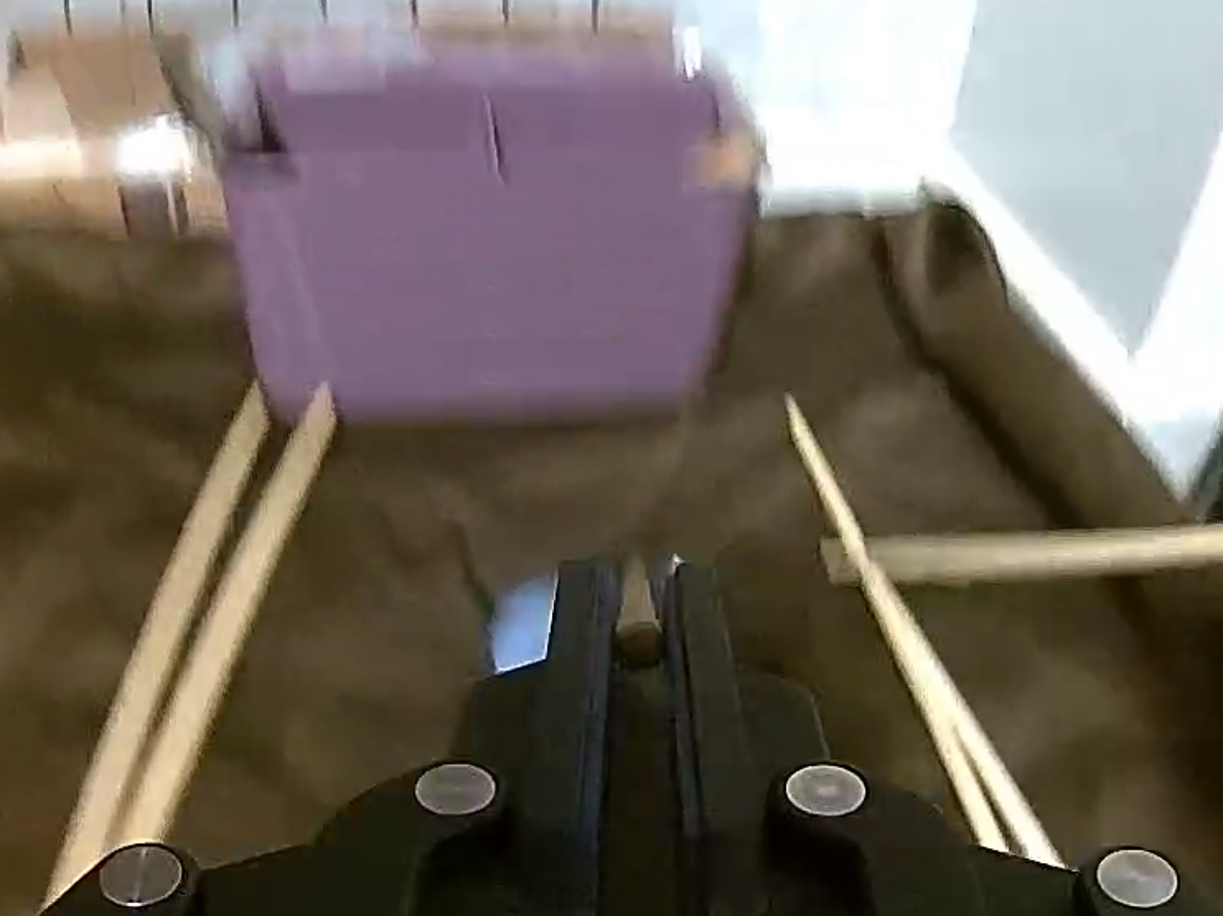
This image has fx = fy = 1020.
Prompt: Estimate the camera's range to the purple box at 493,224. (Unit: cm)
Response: Maybe 33.8 centimeters.

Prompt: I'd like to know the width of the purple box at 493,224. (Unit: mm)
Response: 181 millimeters or so.

